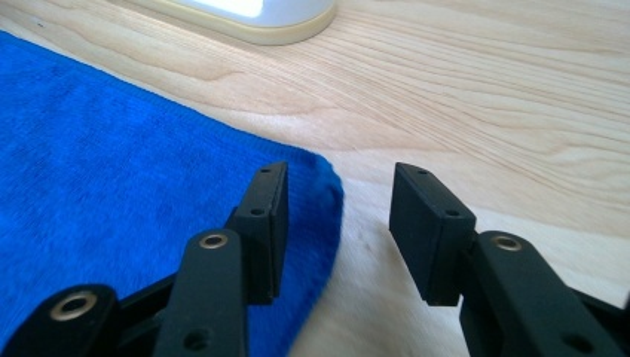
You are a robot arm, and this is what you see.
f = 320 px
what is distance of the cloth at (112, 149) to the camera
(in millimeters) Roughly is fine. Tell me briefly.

The cloth at (112, 149) sits about 141 millimetres away.

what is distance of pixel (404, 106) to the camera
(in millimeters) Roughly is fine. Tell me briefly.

Pixel (404, 106) sits about 146 millimetres away.

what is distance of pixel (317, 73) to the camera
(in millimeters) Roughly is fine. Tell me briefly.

Pixel (317, 73) sits about 160 millimetres away.

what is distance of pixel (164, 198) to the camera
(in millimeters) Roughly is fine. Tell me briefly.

Pixel (164, 198) sits about 127 millimetres away.

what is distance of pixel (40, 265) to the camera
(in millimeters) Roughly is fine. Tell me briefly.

Pixel (40, 265) sits about 115 millimetres away.

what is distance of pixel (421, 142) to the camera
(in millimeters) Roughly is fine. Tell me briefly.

Pixel (421, 142) sits about 135 millimetres away.

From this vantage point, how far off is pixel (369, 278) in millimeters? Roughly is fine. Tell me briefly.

The camera is 107 millimetres from pixel (369, 278).

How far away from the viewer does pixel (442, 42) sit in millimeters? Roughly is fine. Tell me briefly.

I'd say 168 millimetres.

